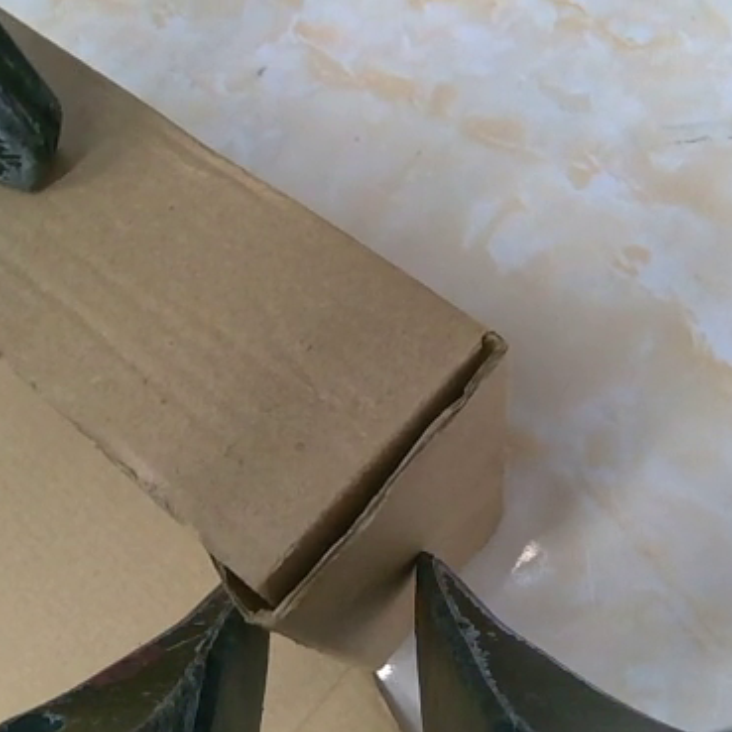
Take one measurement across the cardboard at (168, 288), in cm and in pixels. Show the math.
True size ≈ 4.8 cm
Edge pixels: (54, 408), (267, 186)
Size in pixels = √((267 - 54)² + (408 - 186)²) = 308 px
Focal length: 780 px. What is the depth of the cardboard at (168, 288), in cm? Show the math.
Depth = focal length · true size / size in pixels = 780 · 4.8 / 308 = 12.2 cm
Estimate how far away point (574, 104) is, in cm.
20.8
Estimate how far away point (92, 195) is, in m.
0.128
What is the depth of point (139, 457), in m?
0.110
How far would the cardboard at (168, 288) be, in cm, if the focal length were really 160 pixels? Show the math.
Depth = focal length · true size / size in pixels = 160 · 4.8 / 308 = 2.5 cm
